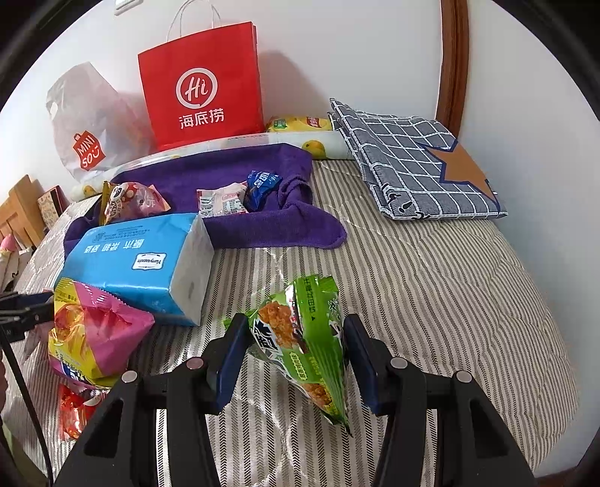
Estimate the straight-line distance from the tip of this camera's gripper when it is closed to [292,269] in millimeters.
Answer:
87

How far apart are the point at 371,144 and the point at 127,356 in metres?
0.365

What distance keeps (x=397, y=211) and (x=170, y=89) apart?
1.437 ft

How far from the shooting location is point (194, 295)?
0.545 ft

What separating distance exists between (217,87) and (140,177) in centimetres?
21.5

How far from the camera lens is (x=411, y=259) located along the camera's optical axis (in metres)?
0.217

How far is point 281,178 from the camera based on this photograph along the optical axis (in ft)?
0.916

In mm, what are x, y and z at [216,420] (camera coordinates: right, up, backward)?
(-53, -106, -119)

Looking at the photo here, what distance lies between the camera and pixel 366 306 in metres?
0.182

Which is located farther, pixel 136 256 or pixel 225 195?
pixel 225 195

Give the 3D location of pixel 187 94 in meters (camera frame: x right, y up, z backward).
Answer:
(-0.200, 0.305, -0.307)

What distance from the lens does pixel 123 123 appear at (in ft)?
1.029

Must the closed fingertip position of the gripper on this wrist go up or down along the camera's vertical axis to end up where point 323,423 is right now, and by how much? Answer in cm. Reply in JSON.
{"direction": "down", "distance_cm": 6.8}

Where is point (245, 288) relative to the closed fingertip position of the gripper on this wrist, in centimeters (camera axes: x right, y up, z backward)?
(-4.6, 1.2, -6.8)

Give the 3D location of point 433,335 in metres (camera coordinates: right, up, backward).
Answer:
(0.112, -0.062, -0.158)

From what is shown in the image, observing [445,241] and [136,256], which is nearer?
[136,256]

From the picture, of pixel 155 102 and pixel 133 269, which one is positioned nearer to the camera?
pixel 133 269

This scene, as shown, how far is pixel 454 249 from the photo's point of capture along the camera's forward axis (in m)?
0.227

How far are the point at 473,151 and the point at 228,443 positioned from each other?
0.666 metres

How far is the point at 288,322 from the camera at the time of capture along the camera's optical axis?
0.086 metres

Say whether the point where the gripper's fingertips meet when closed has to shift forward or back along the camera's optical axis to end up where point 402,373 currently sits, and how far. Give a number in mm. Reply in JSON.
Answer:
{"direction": "back", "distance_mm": 62}

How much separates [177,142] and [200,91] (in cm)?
11.9

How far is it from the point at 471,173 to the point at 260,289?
400 millimetres

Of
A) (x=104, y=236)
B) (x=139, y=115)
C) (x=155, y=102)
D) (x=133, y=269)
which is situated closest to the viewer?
(x=133, y=269)

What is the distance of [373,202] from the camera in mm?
293

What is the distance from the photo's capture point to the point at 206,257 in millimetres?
199

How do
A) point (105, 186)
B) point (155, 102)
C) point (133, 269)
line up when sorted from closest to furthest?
point (133, 269)
point (105, 186)
point (155, 102)
